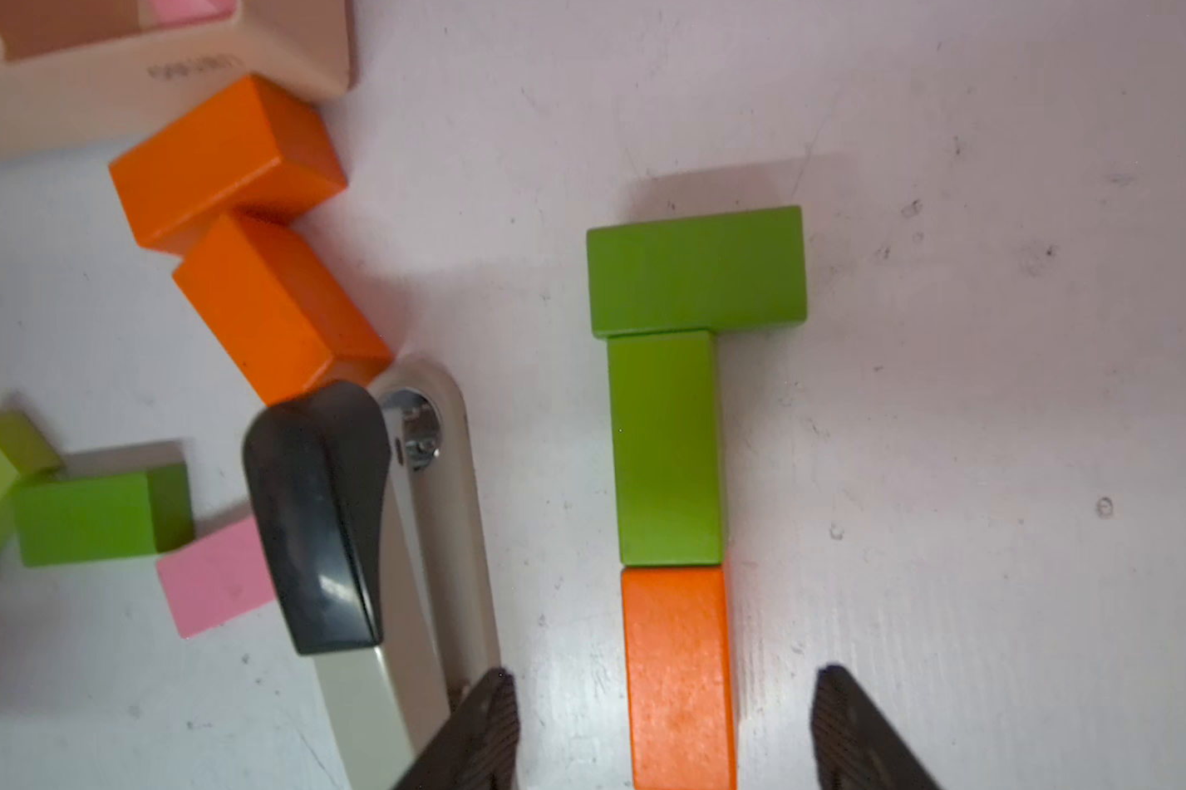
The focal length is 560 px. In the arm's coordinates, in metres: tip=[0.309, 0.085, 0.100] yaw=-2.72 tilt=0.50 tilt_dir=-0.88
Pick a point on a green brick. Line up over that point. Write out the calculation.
Green brick: at (696, 269)
Spot straight below the gripper: (708, 580)
Offset right in the image ~ -0.003 m
Offset up in the image ~ 0.080 m
Image right, in the arm's axes = (cos(yaw), sin(yaw)) = (cos(-2.72), sin(-2.72)) = (-0.912, -0.409)
Image up, in the arm's axes = (-sin(yaw), cos(yaw)) = (0.409, -0.912)
Move = offset right * image right + offset up * image up = -0.003 * (-0.912, -0.409) + 0.080 * (0.409, -0.912) = (0.035, -0.072) m
Target = tip + move = (0.309, 0.085) + (0.035, -0.072) = (0.344, 0.013) m
Distance to move = sqrt(0.035**2 + (-0.072)**2) = 0.080 m
Already lined up (within 0.02 m)? 0.080 >= 0.02, so no
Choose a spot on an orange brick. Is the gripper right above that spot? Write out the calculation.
Orange brick: at (680, 682)
Spot straight below the gripper: (708, 580)
Offset right in the image ~ -0.008 m
Offset up in the image ~ -0.027 m
Image right, in the arm's axes = (cos(yaw), sin(yaw)) = (cos(-2.72), sin(-2.72)) = (-0.912, -0.409)
Image up, in the arm's axes = (-sin(yaw), cos(yaw)) = (0.409, -0.912)
Move = offset right * image right + offset up * image up = -0.008 * (-0.912, -0.409) + (-0.027) * (0.409, -0.912) = (-0.004, 0.028) m
Target = tip + move = (0.309, 0.085) + (-0.004, 0.028) = (0.305, 0.113) m
Distance to move = sqrt((-0.004)**2 + 0.028**2) = 0.028 m
Lined up (within 0.02 m)? 0.028 >= 0.02, so no
